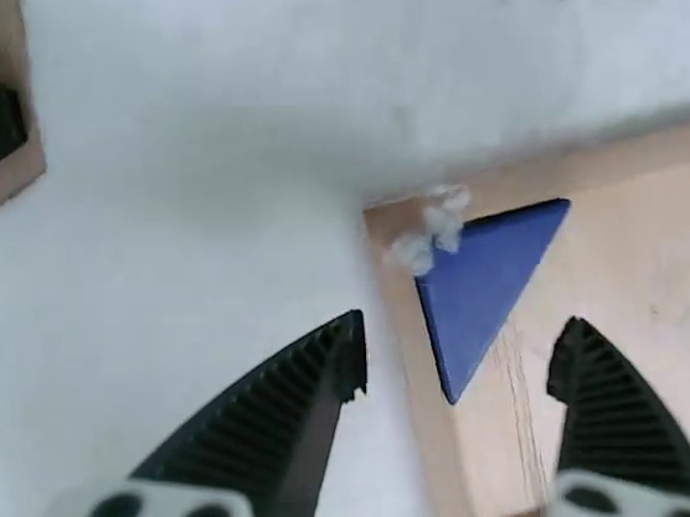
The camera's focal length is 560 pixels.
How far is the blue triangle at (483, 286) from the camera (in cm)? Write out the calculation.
True size ≈ 2.8 cm
Edge pixels: (434, 258), (514, 305)
Size in pixels = √((514 − 434)² + (305 − 258)²) = 93 px
Distance from the camera = focal length × true size ÷ size in pixels = 560 × 2.8 ÷ 93 = 16.9 cm
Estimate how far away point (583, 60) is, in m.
0.16
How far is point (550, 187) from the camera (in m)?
0.16
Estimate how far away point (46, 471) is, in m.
0.15
